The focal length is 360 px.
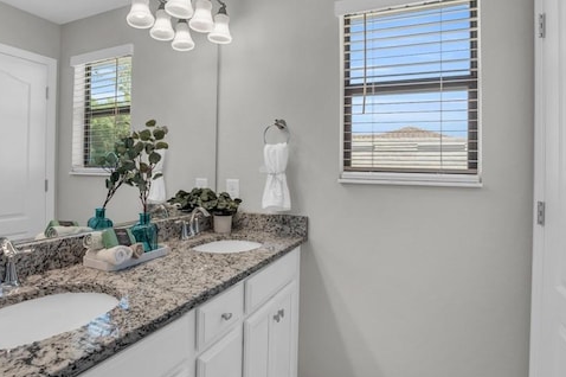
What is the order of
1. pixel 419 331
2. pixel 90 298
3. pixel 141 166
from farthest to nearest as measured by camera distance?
pixel 419 331, pixel 141 166, pixel 90 298

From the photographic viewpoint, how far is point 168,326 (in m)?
1.00

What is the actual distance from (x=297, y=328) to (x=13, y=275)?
153 centimetres

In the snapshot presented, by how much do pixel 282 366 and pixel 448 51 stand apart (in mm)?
1819

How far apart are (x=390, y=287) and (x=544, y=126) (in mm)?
1022

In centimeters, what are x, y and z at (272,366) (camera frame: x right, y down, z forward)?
(-6, 85, 176)

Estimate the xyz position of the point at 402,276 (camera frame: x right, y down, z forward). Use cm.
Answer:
(61, 46, 196)

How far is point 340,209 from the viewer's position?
6.71 ft

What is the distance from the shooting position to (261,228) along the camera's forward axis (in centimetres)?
221

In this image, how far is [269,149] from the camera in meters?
2.04

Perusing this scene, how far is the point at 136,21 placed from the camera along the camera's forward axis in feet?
5.24

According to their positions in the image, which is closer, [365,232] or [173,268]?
[173,268]

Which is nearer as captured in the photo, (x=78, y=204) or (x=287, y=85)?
(x=78, y=204)

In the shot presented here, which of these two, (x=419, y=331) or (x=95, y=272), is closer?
(x=95, y=272)

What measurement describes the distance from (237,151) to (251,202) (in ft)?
1.11

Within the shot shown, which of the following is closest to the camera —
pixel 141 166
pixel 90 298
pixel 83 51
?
pixel 90 298

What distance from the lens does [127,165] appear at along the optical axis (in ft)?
5.05

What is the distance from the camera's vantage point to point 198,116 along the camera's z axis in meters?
2.15

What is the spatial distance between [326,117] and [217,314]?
126cm

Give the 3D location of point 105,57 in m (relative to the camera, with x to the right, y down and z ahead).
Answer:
(-0.77, -0.56, 1.43)

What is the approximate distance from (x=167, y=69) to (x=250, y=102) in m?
0.55

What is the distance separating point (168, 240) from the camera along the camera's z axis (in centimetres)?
189

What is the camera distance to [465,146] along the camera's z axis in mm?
1843
